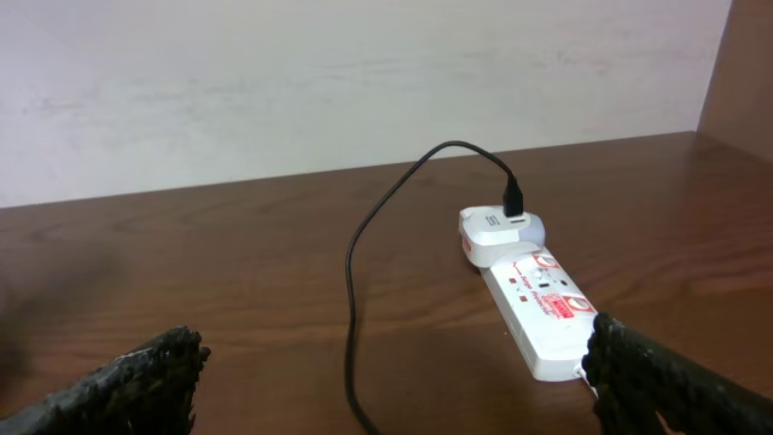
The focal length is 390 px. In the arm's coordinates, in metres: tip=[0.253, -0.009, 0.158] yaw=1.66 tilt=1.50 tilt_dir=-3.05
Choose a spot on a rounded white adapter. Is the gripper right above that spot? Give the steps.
Rounded white adapter: at (498, 233)
Going straight down, the gripper lands: below the image
Offset right in the image ≈ 0.087 m
Offset up in the image ≈ 0.221 m
Image right, in the arm's axes = (cos(yaw), sin(yaw)) = (cos(1.66), sin(1.66)) = (-0.089, 0.996)
Image up, in the arm's axes = (-sin(yaw), cos(yaw)) = (-0.996, -0.089)
Move = offset right × image right + offset up × image up = 0.087 × (-0.089, 0.996) + 0.221 × (-0.996, -0.089) = (-0.228, 0.067) m
New position = tip + move = (0.253, -0.009) + (-0.228, 0.067) = (0.025, 0.058) m
Distance to move = √((-0.228)² + 0.067²) = 0.238 m
Lined up (within 0.02 m)? 0.238 ≥ 0.02, so no
